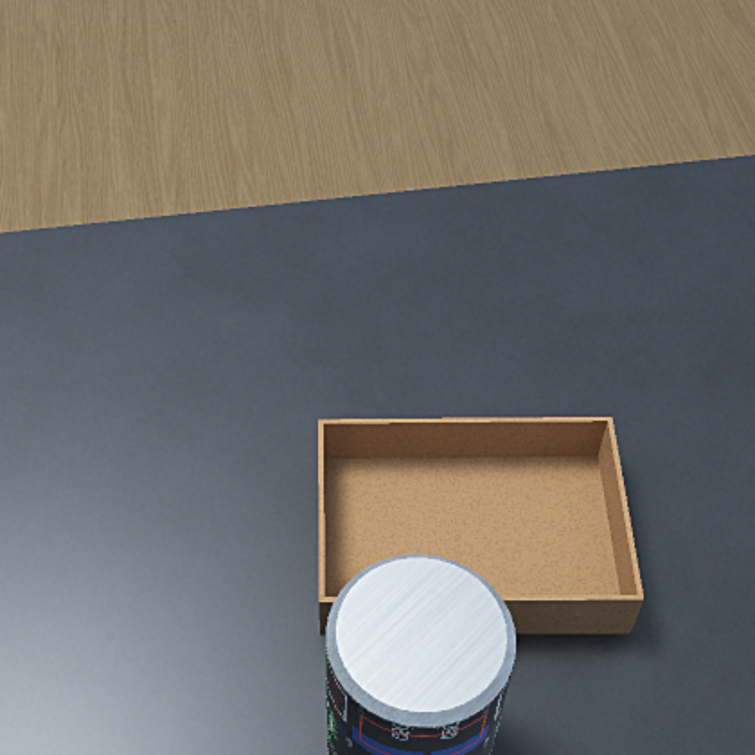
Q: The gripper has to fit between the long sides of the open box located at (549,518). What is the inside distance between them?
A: approx. 10 cm
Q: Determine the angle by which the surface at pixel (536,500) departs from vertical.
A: approx. 90°
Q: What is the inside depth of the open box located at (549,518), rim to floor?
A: approx. 3 cm
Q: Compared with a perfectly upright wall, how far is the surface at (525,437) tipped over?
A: approx. 0°
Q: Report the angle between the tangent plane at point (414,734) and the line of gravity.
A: approx. 1°
